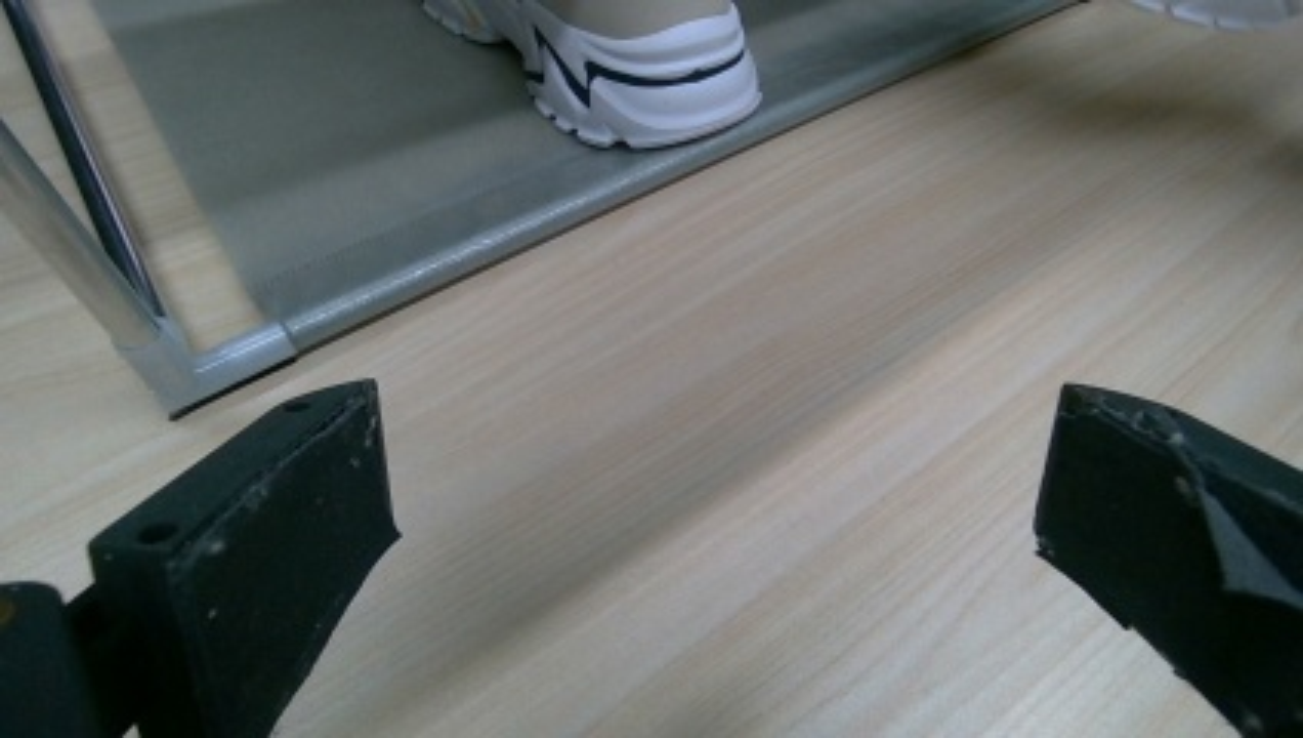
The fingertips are 70mm off the tabletop.
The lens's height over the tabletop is 167mm.
